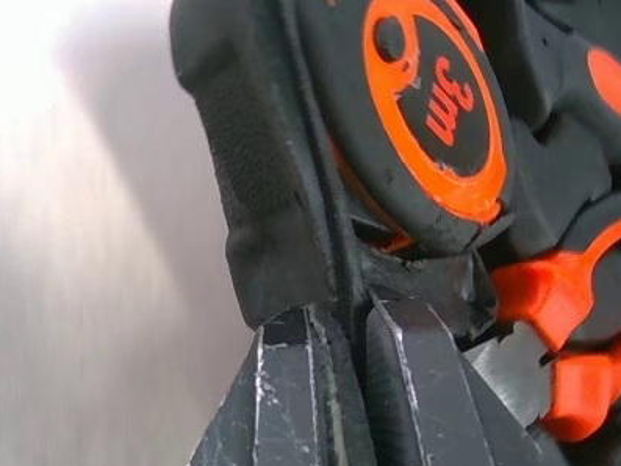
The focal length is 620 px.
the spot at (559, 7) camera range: 17 centimeters
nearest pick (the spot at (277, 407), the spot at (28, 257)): the spot at (277, 407)
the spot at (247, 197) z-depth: 10 centimeters
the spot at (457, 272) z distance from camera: 12 centimeters
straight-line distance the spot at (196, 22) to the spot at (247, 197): 3 centimeters
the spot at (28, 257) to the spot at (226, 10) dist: 6 centimeters
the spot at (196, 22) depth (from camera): 11 centimeters
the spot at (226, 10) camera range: 10 centimeters
